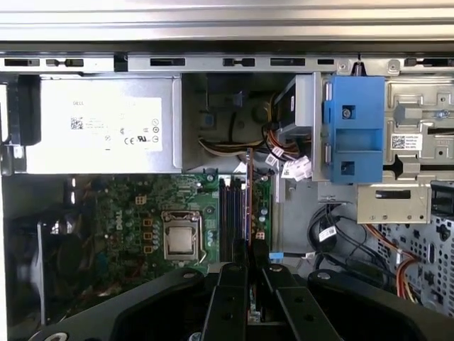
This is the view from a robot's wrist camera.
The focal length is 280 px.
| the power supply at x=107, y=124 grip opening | 8 centimeters |
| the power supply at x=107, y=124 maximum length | 11 centimeters |
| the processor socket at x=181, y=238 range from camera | 37 centimeters |
